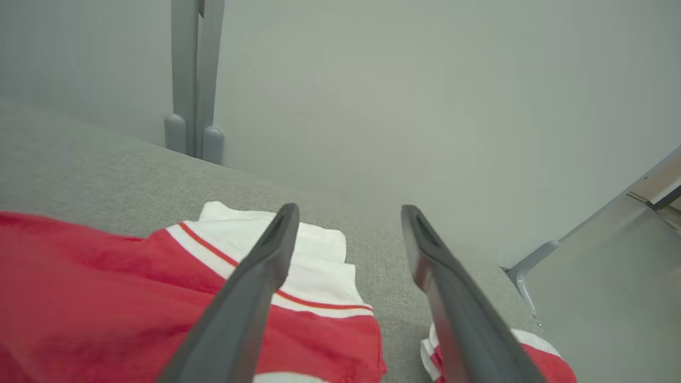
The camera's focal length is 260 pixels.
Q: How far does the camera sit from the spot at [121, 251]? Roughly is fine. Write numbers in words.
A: seventeen centimetres
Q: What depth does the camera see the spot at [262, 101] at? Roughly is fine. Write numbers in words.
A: fifty centimetres
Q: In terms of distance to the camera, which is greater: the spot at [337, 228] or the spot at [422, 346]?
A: the spot at [337, 228]
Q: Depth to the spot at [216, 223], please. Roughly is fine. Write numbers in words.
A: twenty-one centimetres
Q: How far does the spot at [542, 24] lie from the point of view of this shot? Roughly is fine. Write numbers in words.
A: forty-two centimetres
